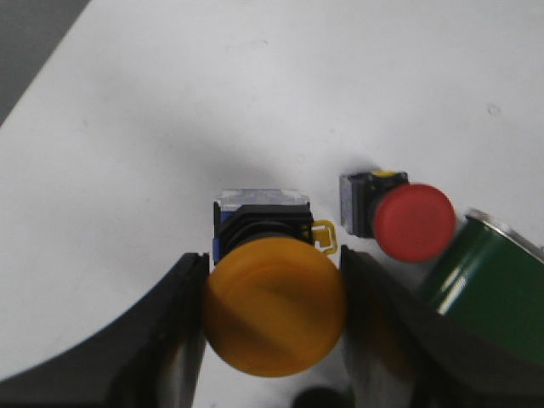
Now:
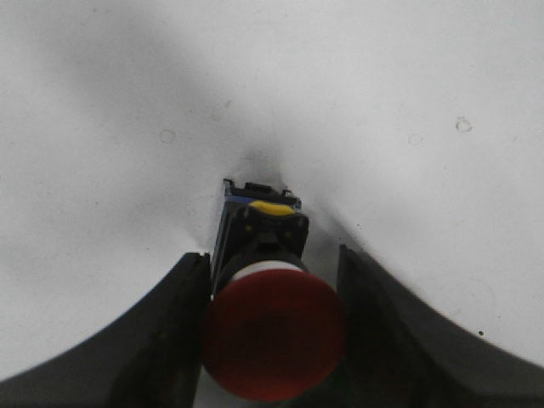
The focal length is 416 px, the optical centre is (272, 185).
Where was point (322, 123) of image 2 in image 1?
[384, 131]
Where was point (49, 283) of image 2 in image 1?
hidden
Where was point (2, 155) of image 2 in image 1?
[205, 191]
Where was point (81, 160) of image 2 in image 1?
[246, 185]
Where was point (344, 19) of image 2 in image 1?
[381, 66]
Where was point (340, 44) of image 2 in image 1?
[382, 80]
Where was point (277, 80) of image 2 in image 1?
[348, 111]
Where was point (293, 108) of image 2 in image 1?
[363, 126]
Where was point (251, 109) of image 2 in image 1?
[336, 132]
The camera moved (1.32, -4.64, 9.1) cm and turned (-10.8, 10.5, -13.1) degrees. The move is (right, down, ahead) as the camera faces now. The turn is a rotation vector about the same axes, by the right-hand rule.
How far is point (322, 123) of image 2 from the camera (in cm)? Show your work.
In image 1: (384, 131)
Lens distortion: small
Corrected for the turn = (384, 131) rotated by (10.8, -10.5, 13.1) degrees = (327, 71)
Shift in y = 71 − 123 = -52 px
Pixels from centre = 71 − 185 = -114 px
Depth = (focal length × move down − pixels from centre × move ahead) ÷ shift = (416 × (-4.64) − (-114) × 9.1) ÷ (-52) = (-1930.24 − (-1037.4)) ÷ (-52) = -892.84 ÷ (-52) = 17.2 cm
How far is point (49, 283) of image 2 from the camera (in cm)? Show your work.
In image 1: hidden, so can't triangulate
Estimated depth ≈ 16.5 cm
